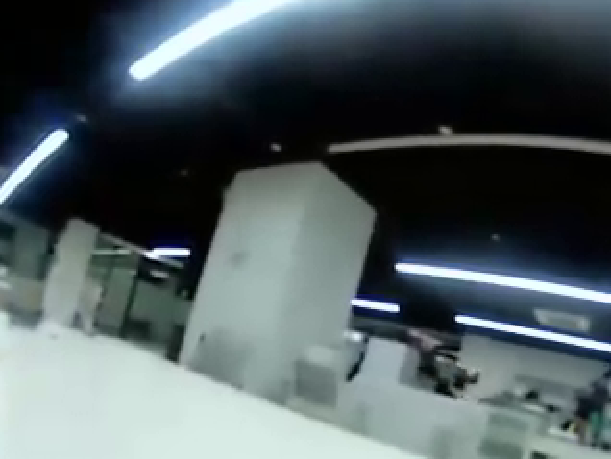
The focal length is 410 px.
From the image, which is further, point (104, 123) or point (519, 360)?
point (519, 360)

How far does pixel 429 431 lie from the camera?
3.227 feet

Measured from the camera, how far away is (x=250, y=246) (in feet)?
11.46

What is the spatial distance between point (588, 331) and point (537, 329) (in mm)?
680

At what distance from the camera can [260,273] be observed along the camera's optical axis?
333.7cm

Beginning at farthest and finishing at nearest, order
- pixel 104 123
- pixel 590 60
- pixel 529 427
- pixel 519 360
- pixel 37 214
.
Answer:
1. pixel 37 214
2. pixel 519 360
3. pixel 104 123
4. pixel 590 60
5. pixel 529 427

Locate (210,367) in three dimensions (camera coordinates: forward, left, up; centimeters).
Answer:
(239.7, 61.3, -85.7)

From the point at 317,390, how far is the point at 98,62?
9.741ft

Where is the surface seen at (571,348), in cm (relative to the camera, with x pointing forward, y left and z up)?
(375.0, -306.3, -119.7)

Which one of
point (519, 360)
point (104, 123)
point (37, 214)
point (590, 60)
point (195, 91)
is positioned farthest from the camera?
point (37, 214)

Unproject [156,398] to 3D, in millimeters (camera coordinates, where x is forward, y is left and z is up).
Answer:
(738, 314, -334)

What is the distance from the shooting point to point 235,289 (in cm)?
338.6

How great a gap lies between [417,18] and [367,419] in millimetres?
2037

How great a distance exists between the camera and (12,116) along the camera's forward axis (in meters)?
3.47

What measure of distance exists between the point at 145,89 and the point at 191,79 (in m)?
0.47

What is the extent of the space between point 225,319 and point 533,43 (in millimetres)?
3042

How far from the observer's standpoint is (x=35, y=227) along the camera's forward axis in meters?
4.69

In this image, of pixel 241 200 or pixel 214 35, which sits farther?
pixel 241 200

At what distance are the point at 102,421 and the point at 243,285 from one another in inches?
113.45

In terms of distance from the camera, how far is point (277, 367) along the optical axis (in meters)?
3.03

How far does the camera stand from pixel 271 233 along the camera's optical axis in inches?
136.01

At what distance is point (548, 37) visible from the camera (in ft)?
5.76

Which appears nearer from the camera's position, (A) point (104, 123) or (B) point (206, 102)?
(B) point (206, 102)
